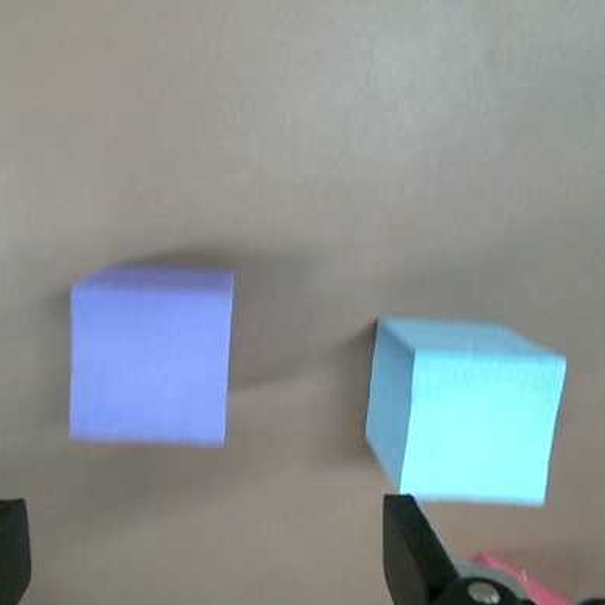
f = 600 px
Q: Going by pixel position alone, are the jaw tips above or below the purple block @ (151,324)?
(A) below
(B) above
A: A
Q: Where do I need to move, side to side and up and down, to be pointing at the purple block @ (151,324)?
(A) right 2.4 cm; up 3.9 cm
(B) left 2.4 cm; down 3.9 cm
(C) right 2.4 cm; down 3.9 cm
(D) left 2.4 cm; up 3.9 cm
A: D
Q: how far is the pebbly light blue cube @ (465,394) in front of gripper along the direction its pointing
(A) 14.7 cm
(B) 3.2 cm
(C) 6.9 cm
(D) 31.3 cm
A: C
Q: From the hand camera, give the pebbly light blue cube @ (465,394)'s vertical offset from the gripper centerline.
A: up 1.1 cm
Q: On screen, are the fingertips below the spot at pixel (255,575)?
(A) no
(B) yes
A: A
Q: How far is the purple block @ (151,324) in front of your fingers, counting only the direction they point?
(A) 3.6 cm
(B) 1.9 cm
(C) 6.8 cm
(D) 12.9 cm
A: C
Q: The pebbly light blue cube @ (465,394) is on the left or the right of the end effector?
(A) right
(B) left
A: A
